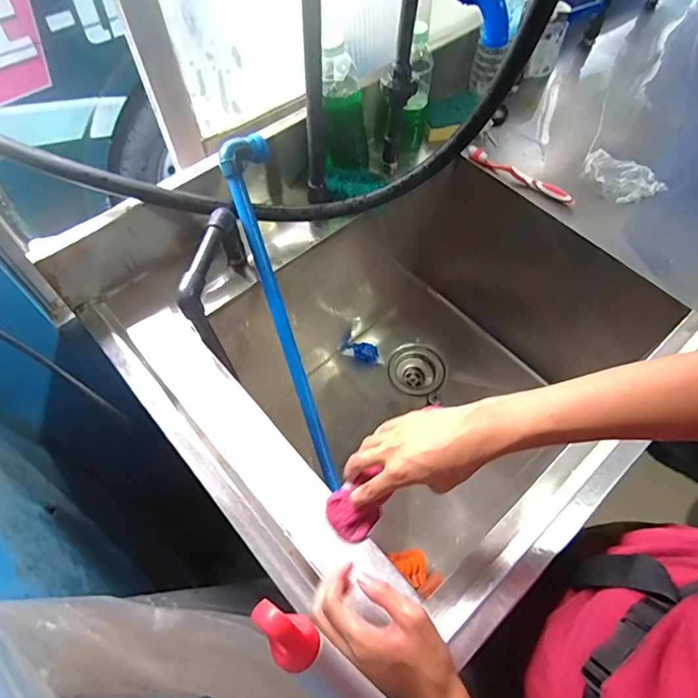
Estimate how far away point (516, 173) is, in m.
0.74
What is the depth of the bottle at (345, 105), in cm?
66.5
